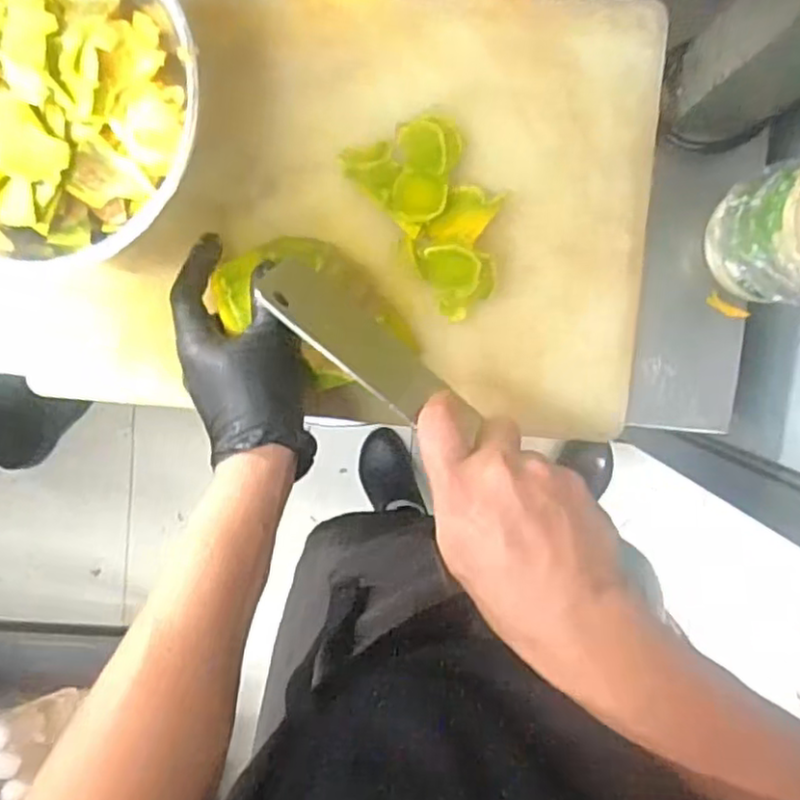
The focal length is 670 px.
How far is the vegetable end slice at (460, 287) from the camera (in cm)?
47.4
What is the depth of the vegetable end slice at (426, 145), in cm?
47.1
